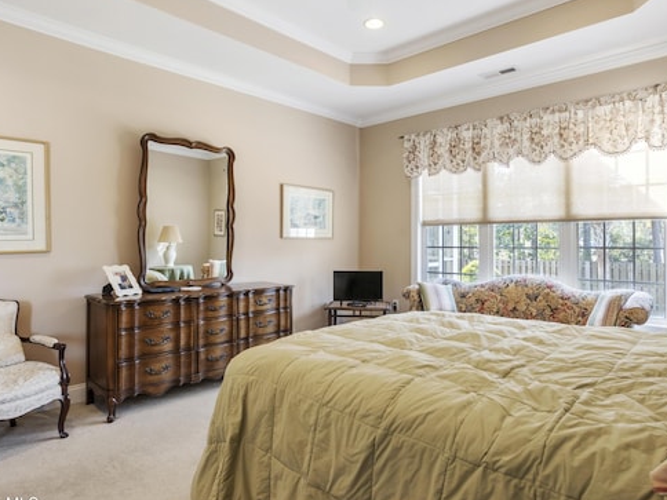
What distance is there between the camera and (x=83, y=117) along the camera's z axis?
3440 mm

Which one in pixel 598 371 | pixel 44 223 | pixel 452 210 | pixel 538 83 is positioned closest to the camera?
pixel 598 371

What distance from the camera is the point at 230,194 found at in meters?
4.23

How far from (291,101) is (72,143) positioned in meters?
2.27

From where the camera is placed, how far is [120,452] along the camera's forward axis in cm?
270

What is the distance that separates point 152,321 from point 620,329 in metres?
3.15

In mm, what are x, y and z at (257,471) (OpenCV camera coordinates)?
(-293, 860, 1699)

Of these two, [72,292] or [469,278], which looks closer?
[72,292]

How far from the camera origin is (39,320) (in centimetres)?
330

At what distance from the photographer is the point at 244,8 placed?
11.3ft

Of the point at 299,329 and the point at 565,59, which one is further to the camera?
the point at 299,329

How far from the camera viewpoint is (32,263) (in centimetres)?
326

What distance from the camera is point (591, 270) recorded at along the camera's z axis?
3.83 meters

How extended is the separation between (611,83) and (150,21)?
3.83m

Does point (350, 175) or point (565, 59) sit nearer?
point (565, 59)

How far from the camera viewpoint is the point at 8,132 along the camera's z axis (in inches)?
123

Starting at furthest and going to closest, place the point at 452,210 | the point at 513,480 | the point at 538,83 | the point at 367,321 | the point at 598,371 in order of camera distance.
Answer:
the point at 452,210
the point at 538,83
the point at 367,321
the point at 598,371
the point at 513,480

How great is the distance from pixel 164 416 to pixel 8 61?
279 cm

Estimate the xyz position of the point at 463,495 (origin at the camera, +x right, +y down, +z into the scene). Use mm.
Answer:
(340, 635, 1108)

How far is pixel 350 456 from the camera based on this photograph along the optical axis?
4.50 ft

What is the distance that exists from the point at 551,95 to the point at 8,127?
4519mm

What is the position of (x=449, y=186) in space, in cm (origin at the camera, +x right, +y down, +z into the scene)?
(133, -73, 475)

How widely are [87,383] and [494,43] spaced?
4379 millimetres
